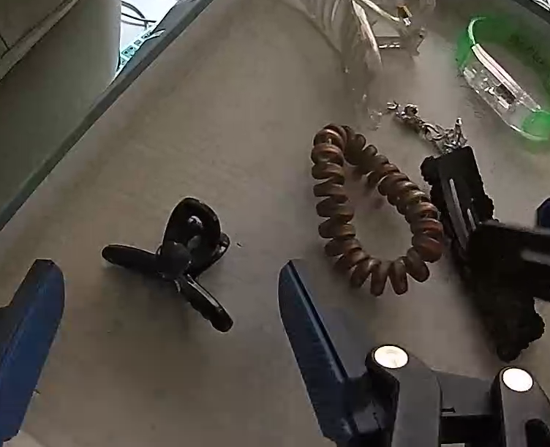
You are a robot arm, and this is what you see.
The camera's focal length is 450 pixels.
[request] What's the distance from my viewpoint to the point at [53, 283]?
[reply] 9.7 cm.
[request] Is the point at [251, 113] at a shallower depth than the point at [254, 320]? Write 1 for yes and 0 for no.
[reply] 0
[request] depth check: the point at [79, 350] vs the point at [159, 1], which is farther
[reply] The point at [159, 1].
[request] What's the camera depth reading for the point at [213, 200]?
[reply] 14.7 cm.
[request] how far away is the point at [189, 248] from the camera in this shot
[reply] 12.6 cm.
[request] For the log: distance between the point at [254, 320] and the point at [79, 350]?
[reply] 5.2 cm.
